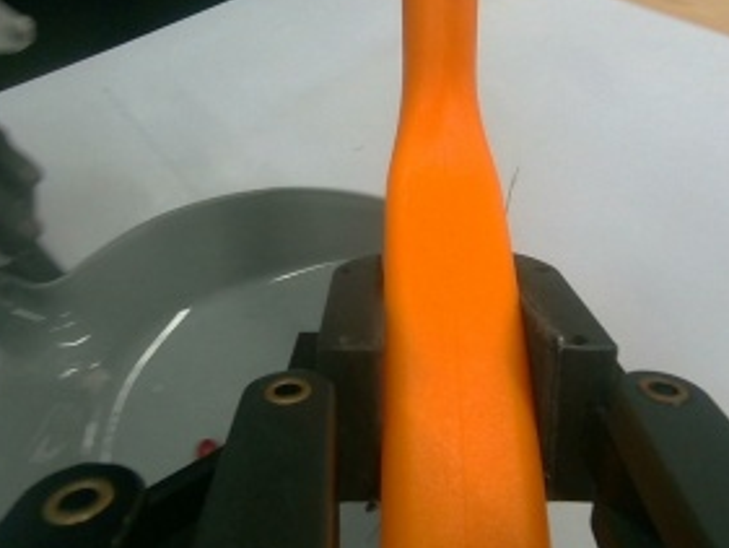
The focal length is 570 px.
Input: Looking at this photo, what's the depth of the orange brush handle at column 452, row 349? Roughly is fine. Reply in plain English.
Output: Depth: 8 cm.
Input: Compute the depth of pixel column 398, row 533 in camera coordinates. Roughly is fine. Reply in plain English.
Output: Its depth is about 7 cm.
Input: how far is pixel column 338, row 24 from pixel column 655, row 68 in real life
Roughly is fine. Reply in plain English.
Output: They're about 20 cm apart.
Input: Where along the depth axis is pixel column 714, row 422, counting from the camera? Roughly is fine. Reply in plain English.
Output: It's roughly 6 cm from the lens.
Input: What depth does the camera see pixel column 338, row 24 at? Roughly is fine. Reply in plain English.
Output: About 37 cm from the camera.
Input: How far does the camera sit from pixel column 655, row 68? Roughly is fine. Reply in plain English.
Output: Close to 30 cm.
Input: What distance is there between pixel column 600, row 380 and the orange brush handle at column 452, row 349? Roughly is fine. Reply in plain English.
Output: I get 2 cm.
